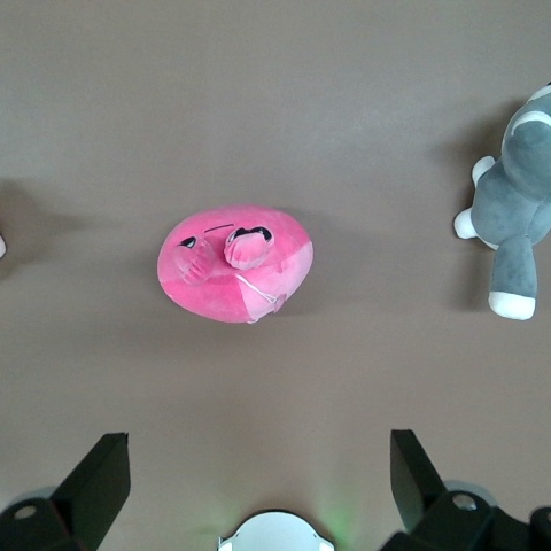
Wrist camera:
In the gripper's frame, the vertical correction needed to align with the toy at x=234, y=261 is 4.3 cm up.
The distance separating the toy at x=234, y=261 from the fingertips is 29.1 cm.
